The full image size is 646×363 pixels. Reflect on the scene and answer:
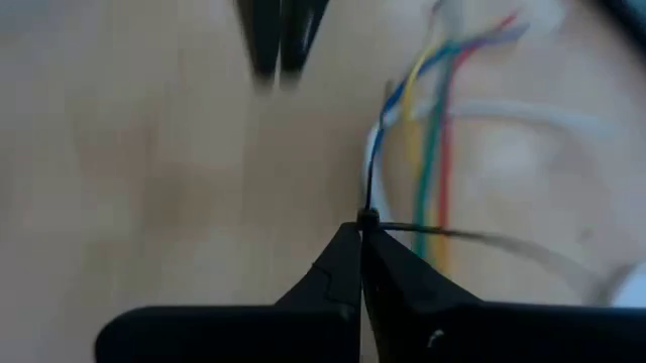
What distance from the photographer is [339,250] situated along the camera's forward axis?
83 millimetres

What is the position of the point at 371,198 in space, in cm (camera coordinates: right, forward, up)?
(2.4, 16.7, -0.8)

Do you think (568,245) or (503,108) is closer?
(568,245)

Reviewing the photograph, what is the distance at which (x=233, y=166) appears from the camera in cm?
16.2

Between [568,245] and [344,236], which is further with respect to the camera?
[568,245]

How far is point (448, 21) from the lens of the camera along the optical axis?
0.266 meters

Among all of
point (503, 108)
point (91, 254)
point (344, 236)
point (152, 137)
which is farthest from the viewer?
point (503, 108)

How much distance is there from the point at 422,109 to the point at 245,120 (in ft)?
0.355

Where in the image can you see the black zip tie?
(444, 231)

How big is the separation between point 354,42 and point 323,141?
9.2 cm

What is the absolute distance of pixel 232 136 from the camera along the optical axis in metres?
0.170

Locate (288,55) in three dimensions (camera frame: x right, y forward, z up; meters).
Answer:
(-0.013, 0.116, 0.044)

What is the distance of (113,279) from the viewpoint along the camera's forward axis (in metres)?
0.127

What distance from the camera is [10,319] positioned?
0.117m

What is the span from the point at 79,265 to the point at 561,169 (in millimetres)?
259

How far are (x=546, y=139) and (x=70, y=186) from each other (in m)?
0.268

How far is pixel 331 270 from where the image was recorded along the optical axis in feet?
0.237

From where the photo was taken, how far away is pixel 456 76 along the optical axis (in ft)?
0.752

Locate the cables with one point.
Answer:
(428,151)
